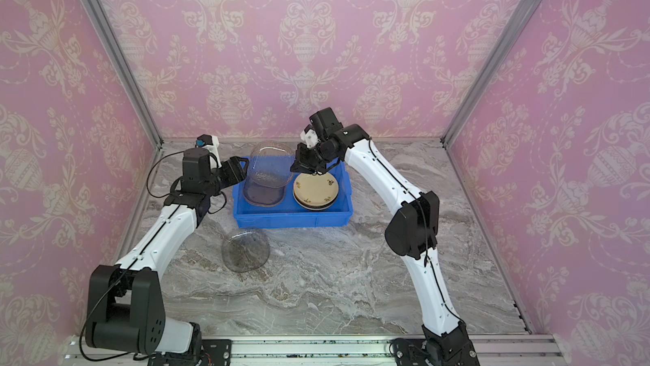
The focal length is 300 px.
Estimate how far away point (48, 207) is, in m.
0.72
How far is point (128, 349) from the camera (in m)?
0.43
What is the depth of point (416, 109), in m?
1.16
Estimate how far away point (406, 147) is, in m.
1.22
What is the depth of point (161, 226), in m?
0.54
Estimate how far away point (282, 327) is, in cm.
80.2
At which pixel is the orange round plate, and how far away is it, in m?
(301, 204), 1.002 m
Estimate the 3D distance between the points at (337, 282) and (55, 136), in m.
0.83
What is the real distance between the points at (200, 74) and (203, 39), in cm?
13.5
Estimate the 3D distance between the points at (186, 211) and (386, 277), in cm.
60.9
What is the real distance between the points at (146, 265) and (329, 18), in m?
0.81
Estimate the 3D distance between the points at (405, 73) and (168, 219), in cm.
89.4
